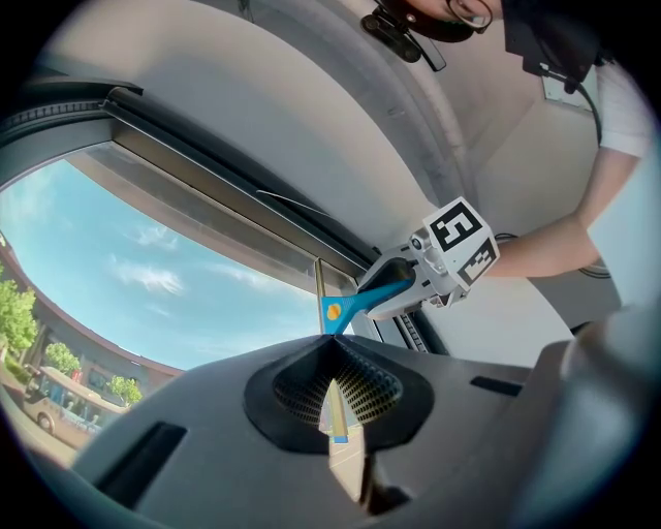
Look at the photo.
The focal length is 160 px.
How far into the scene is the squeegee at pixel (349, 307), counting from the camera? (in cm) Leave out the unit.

22.7

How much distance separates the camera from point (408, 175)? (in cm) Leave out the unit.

41.5

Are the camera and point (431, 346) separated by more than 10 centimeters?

Yes.

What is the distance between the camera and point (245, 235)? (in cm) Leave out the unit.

36.5

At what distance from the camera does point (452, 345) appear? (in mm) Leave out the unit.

281

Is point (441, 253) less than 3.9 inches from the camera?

No.

